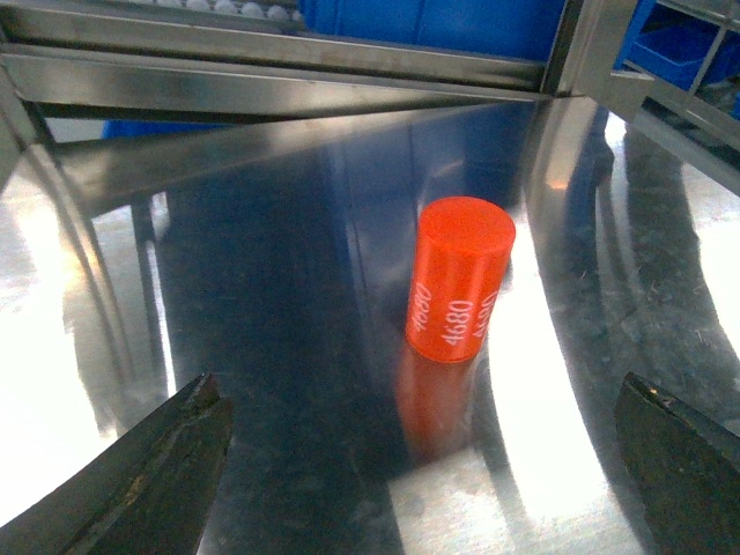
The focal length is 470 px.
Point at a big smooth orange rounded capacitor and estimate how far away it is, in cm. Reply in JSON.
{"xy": [466, 234], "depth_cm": 22.8}
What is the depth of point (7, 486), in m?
0.210
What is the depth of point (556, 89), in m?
0.581
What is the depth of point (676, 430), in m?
0.081
